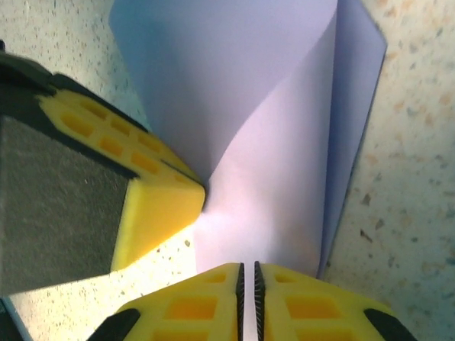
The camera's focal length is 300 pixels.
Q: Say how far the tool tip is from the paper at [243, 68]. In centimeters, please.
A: 7 cm
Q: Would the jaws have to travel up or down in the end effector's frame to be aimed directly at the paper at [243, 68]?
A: up
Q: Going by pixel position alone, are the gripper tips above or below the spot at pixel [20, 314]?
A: above
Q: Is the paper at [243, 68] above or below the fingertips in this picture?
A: above
